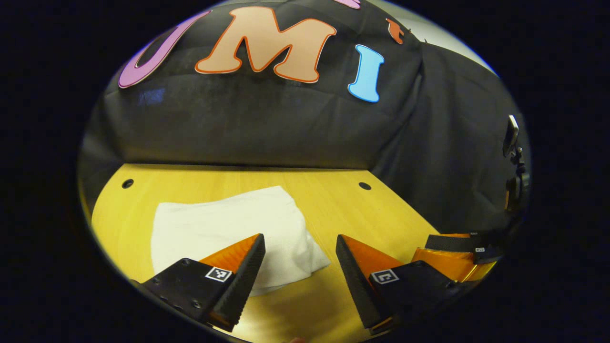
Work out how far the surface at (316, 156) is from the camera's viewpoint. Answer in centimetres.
Looks like 49.0 centimetres.
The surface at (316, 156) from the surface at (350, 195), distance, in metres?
It comes to 0.184 metres.
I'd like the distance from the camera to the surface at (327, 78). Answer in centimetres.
Depth: 32.9 centimetres.
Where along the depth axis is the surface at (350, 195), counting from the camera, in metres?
Close to 0.472 metres.
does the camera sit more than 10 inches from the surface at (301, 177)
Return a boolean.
true
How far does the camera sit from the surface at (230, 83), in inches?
10.3 inches.
